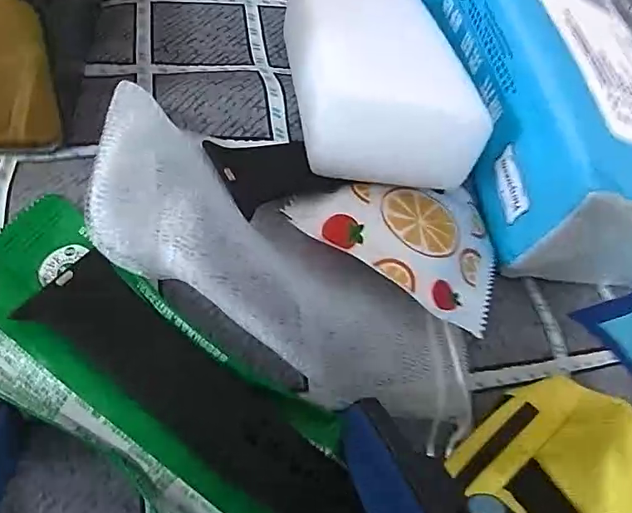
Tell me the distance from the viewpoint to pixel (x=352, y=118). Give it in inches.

I'd say 5.3 in.

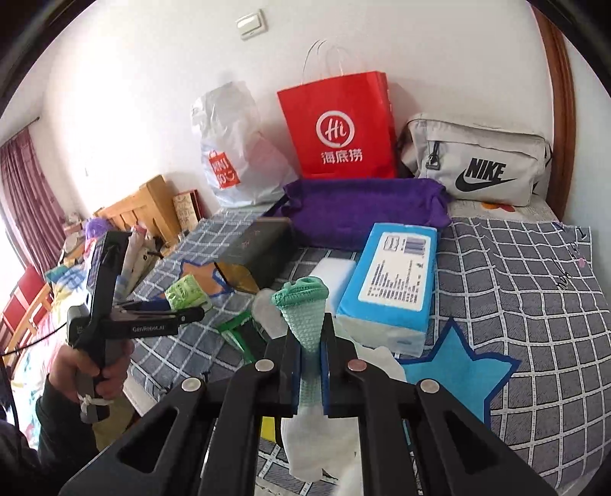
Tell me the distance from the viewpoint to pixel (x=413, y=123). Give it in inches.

I'd say 15.6 in.

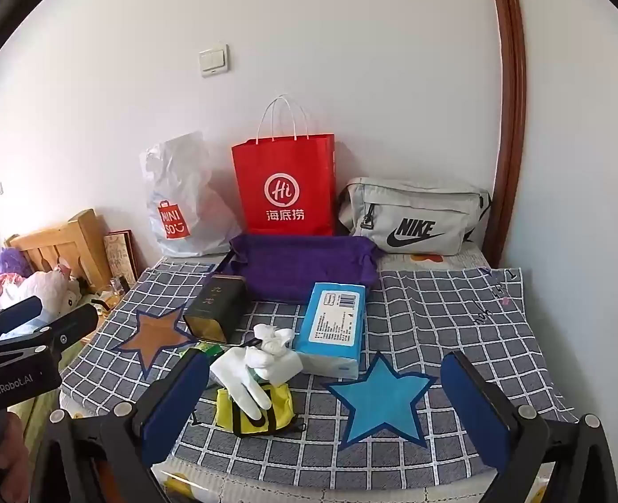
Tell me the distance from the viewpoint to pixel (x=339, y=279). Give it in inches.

I'd say 22.6 in.

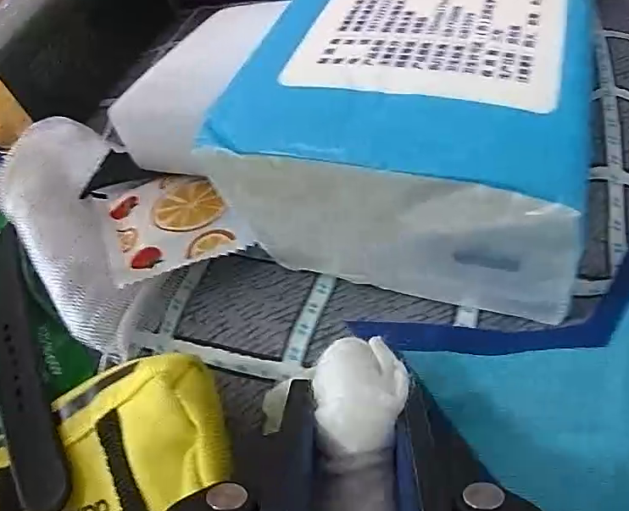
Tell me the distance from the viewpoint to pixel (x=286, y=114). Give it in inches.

I'd say 4.5 in.

